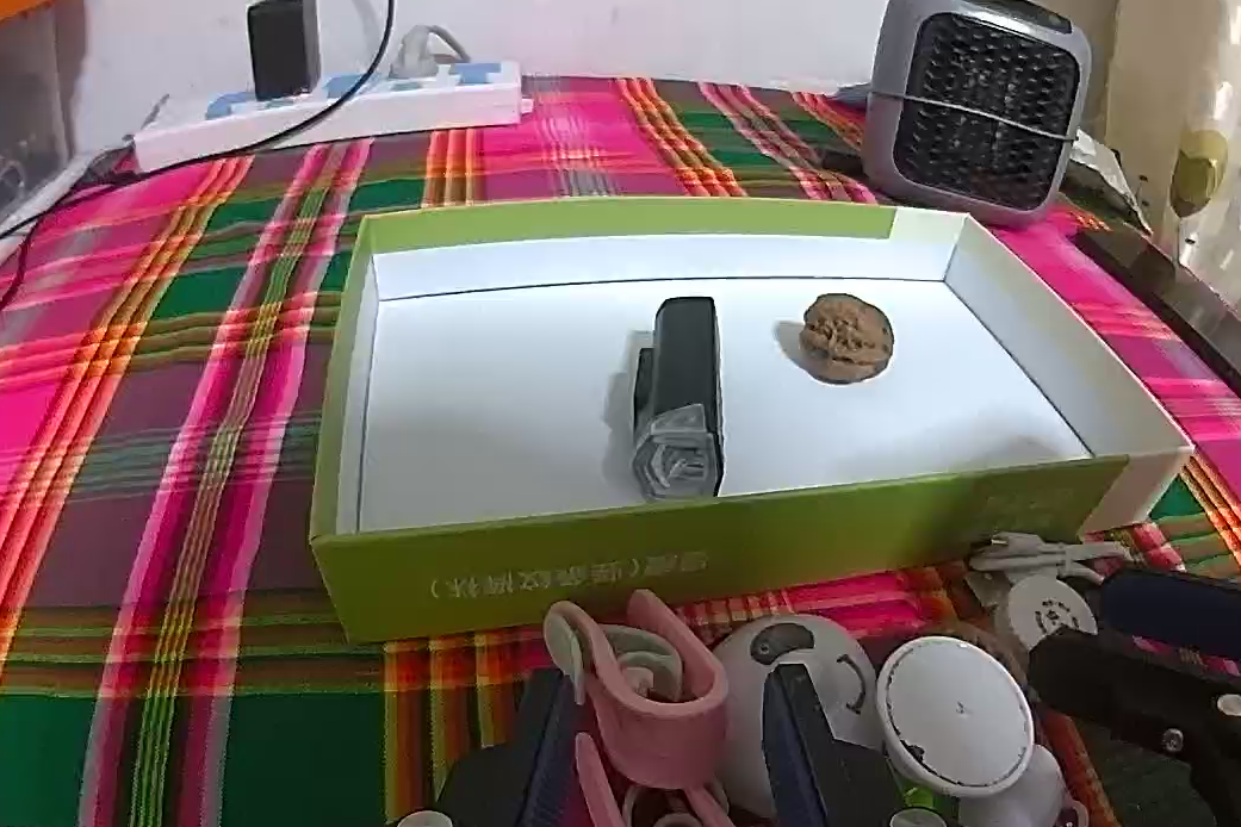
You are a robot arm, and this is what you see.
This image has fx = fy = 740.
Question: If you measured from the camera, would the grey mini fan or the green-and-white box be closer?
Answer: the green-and-white box

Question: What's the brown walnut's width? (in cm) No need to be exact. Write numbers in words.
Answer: three centimetres

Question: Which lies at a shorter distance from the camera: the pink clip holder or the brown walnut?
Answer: the pink clip holder

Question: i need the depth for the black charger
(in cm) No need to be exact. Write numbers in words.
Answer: thirty-four centimetres

